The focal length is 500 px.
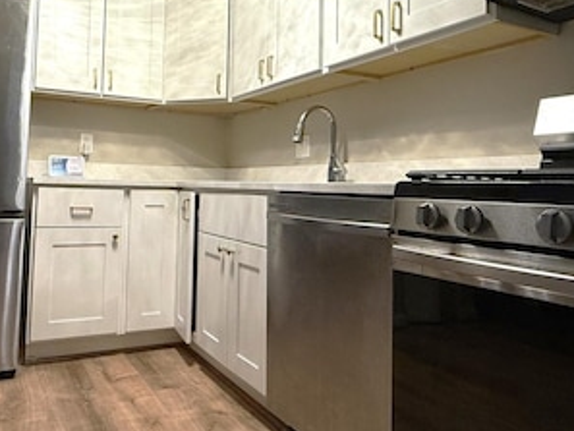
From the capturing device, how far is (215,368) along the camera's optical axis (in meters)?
2.34

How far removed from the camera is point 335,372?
1.46 m

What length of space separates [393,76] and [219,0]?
1.16 m

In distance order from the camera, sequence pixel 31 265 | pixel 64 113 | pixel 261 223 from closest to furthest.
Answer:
1. pixel 261 223
2. pixel 31 265
3. pixel 64 113

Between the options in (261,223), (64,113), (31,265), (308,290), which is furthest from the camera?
(64,113)

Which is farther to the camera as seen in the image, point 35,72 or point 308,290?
point 35,72

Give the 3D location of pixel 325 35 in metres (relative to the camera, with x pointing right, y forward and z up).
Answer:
(0.15, 2.03, 0.75)

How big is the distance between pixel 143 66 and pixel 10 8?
0.88m

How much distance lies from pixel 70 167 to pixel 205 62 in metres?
1.01

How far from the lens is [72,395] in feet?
6.64

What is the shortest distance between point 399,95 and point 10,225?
177 cm

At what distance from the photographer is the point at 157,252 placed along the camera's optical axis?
8.28ft

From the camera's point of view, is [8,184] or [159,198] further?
[159,198]

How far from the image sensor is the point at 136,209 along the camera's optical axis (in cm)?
245

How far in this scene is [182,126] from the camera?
3.23 meters

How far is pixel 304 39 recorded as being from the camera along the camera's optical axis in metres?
2.15

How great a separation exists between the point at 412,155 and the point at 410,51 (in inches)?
18.2

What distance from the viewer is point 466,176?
122 centimetres

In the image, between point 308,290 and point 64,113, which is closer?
point 308,290

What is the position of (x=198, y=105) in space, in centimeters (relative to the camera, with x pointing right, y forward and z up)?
(-55, 292, 67)

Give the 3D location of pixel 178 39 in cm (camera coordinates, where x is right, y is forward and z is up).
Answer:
(-65, 278, 104)

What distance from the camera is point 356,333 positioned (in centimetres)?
138

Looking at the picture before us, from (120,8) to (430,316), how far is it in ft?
7.93
